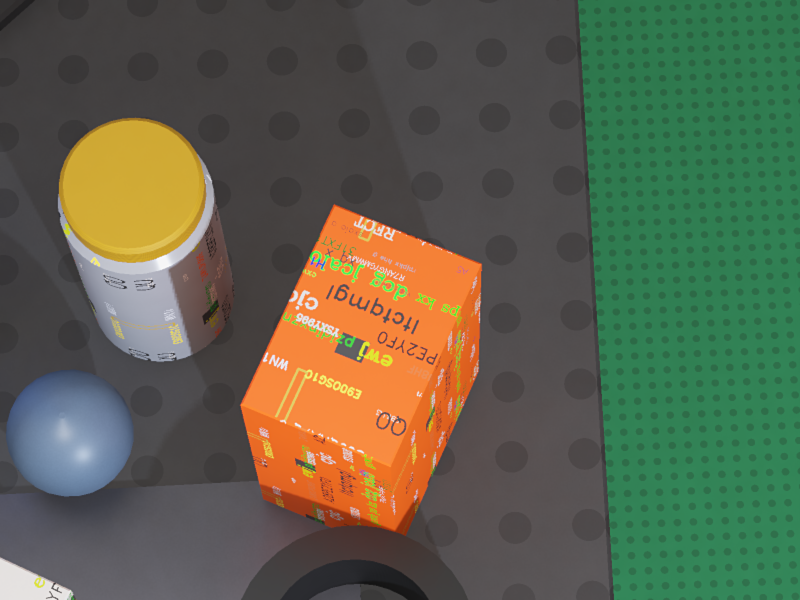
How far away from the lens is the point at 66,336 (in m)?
1.376

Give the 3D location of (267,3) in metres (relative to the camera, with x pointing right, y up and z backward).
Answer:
(-0.064, 0.142, -1.427)

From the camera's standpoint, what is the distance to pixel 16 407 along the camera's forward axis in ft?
4.318

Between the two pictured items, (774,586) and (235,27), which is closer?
(235,27)

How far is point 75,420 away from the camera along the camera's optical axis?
1302mm

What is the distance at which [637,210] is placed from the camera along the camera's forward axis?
228.1 cm

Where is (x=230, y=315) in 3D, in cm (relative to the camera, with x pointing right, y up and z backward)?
(-7.9, -0.7, -137.8)

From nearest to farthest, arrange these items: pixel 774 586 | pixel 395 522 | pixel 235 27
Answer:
pixel 395 522
pixel 235 27
pixel 774 586

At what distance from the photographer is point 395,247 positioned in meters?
1.221

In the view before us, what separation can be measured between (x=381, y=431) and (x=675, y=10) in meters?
1.191

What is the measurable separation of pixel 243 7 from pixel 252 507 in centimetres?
24.8

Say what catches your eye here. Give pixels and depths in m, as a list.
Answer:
- ball (69, 433): 1.301 m
- jar (146, 238): 1.231 m

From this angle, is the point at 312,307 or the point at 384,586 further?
the point at 384,586

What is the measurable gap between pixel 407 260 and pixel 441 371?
4.9 centimetres

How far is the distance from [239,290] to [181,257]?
0.135 metres

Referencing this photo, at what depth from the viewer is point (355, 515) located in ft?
4.261

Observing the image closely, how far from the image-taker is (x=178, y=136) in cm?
124.5

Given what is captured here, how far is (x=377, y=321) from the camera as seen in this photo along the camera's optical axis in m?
1.211
